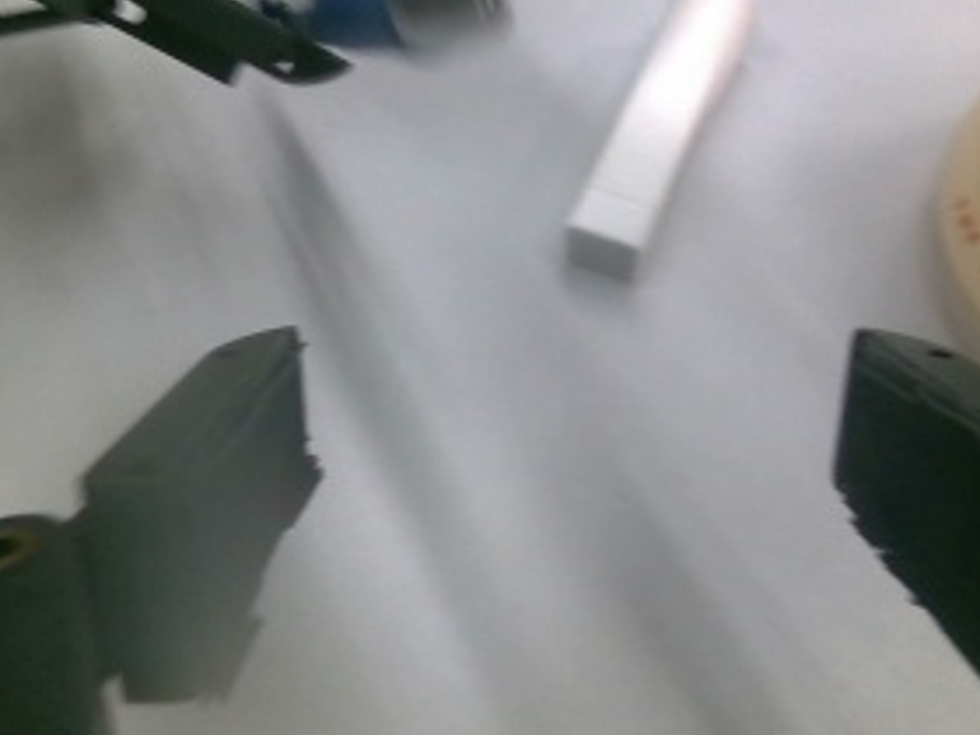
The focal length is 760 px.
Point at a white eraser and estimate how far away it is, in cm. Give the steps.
Position in the image: (691, 64)
Endpoints: (623, 106), (690, 138)
Size in pixels = √((690 − 623)² + (138 − 106)²) = 74 px
Real size ≈ 1.8 cm
Distance from the camera = focal length × real size / size in pixels = 760 × 1.8 / 74 = 18.5 cm
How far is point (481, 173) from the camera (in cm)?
20.7
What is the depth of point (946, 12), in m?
0.225
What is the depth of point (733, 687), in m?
0.146
